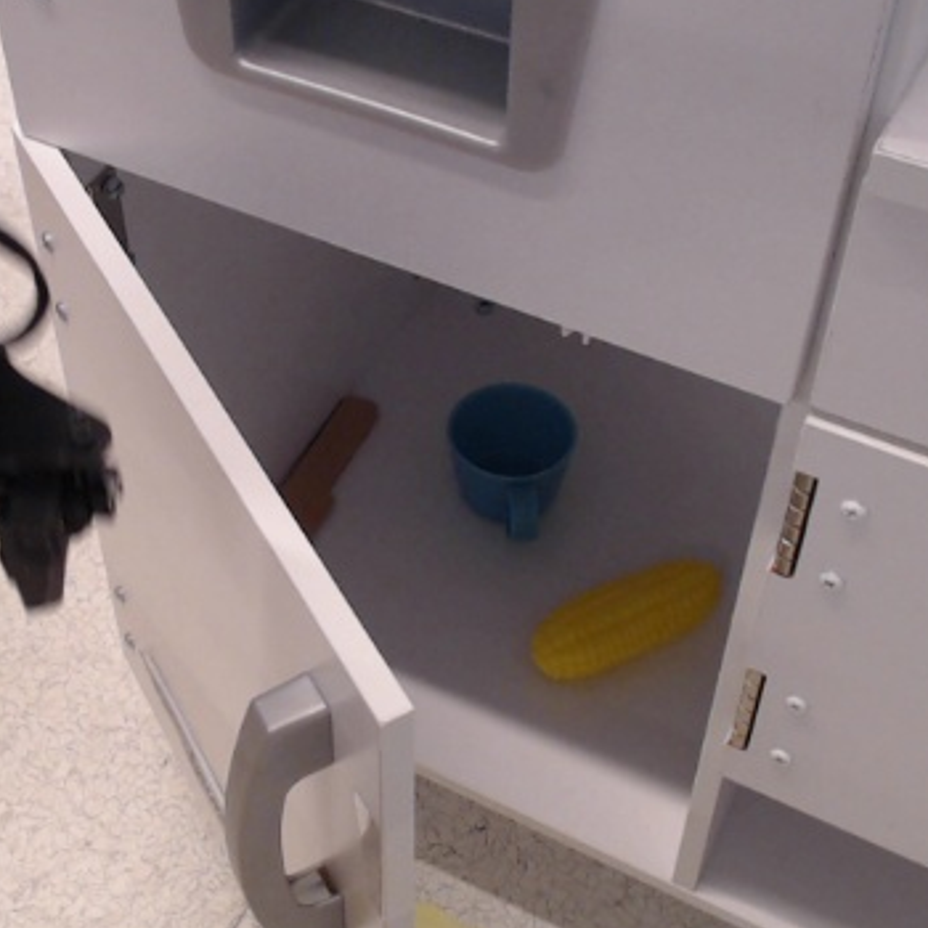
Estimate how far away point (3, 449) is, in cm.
35.7
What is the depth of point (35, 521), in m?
0.37
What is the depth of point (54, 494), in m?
0.37
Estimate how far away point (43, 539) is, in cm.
37.2
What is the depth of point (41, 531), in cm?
36.9
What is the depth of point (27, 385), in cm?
36.6
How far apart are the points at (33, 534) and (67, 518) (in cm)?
0.9
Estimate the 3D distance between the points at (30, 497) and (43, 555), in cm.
1.9
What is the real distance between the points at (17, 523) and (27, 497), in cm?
0.7
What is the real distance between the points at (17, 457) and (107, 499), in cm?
2.5
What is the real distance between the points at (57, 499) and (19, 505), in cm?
0.8
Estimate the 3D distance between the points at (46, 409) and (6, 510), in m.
0.03
